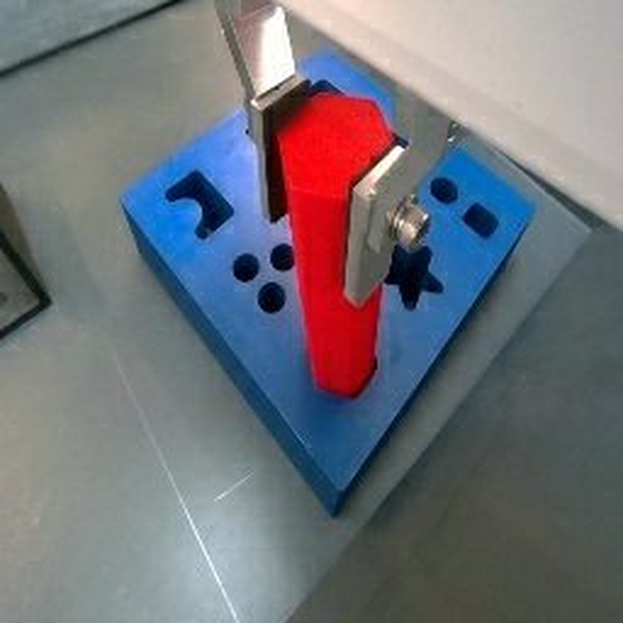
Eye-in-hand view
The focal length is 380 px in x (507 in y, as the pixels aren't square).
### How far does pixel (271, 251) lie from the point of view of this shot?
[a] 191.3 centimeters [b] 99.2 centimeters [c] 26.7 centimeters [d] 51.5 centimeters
c

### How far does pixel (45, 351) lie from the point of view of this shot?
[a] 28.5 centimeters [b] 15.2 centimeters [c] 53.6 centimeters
a

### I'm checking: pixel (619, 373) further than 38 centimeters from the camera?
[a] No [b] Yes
a

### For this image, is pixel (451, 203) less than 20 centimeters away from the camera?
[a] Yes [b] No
b

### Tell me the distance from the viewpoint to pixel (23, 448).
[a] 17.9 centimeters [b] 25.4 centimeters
b

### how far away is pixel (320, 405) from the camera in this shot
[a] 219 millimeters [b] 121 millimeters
a

